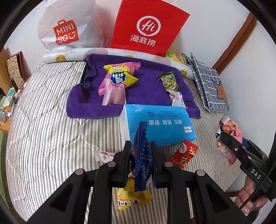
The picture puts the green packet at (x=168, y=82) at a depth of 12.5 inches.
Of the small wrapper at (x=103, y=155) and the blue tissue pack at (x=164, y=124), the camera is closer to the small wrapper.
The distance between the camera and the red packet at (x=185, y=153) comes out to 7.8 inches.
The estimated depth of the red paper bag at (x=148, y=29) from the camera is 11.0 inches.
